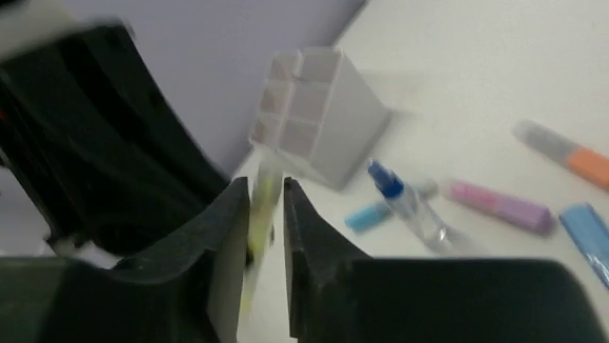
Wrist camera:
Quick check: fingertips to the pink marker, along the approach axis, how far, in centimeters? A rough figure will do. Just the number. 10
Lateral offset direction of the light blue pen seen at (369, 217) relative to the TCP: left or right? right
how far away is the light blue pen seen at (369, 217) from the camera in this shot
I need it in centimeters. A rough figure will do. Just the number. 50
